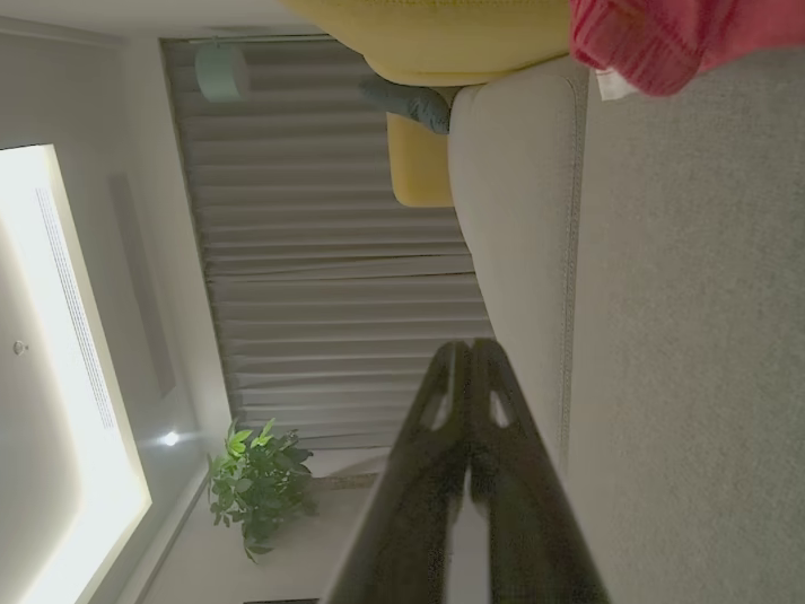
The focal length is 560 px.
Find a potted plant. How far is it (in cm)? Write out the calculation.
Location: (260, 483)
Edges: (214, 519), (298, 444)
Apparent size = sqrt((298 - 214)**2 + (519 - 444)**2) = 113 px
Real size ~ 70.6 cm
Depth = focal length * real size / apparent size = 560 * 70.6 / 113 = 349.9 cm
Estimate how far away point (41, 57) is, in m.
2.736
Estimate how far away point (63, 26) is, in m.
2.727
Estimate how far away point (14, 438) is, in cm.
241.2
